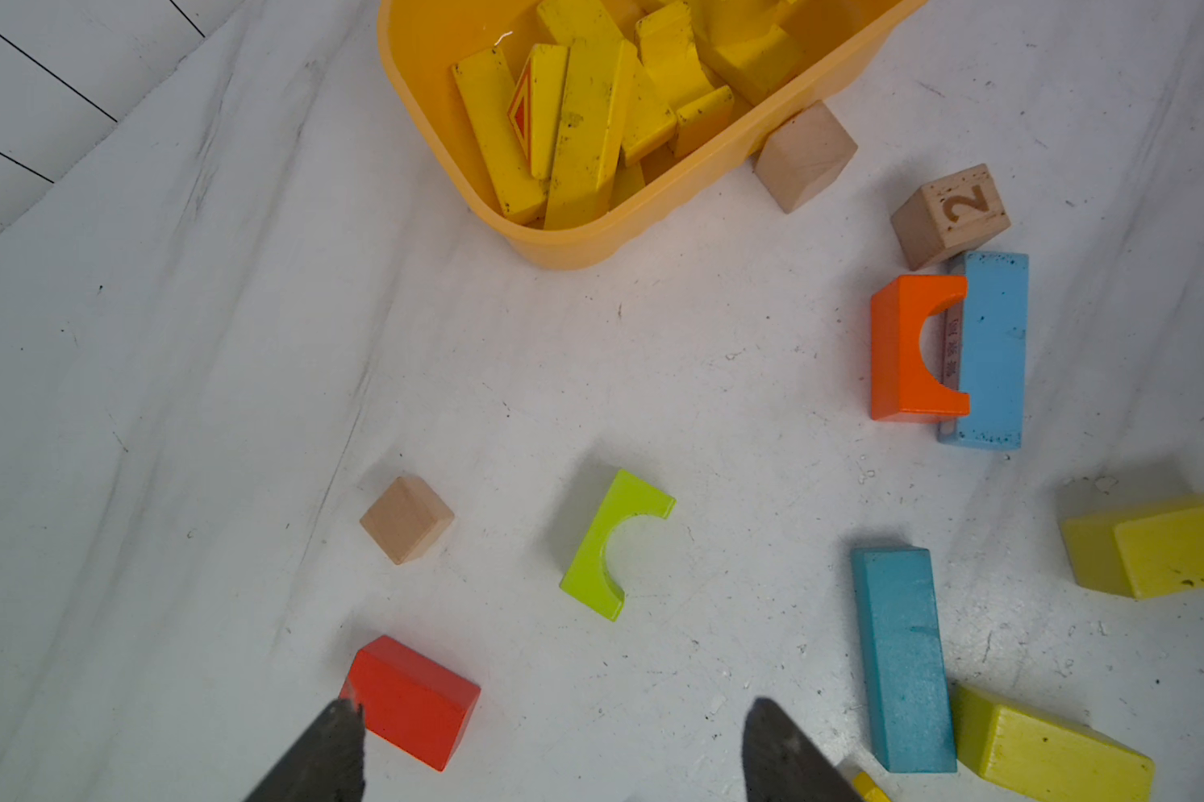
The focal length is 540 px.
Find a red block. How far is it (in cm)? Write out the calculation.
Position in the image: (412, 698)
Edge pixels: (351, 669), (464, 731)
Apparent size = sqrt((464 - 351)^2 + (731 - 669)^2) = 129 px
Actual size: about 6.0 cm
Distance = focal length * actual size / apparent size = 540 * 6.0 / 129 = 25.1 cm
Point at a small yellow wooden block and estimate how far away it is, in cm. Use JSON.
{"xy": [482, 76], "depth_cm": 29.2}
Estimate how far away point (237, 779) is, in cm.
28.8
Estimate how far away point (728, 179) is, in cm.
28.9
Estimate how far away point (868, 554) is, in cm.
24.8
